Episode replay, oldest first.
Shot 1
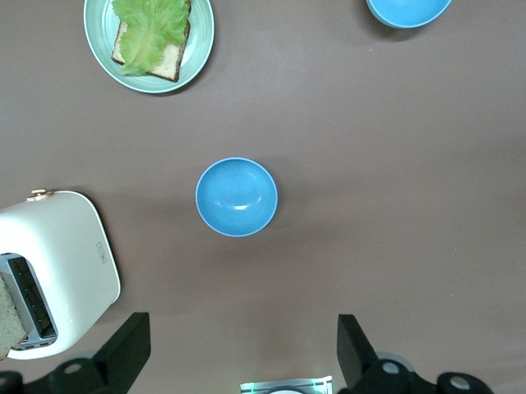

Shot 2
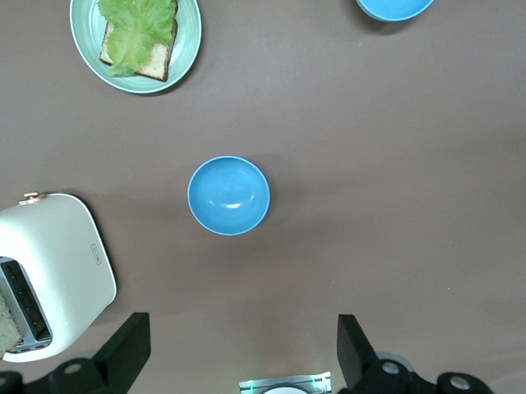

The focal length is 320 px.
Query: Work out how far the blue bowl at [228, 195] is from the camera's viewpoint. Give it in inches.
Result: Approximately 22.2 inches
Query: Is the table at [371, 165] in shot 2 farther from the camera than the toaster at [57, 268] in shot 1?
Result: Yes
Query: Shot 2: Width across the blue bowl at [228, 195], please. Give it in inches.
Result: Approximately 5.4 inches
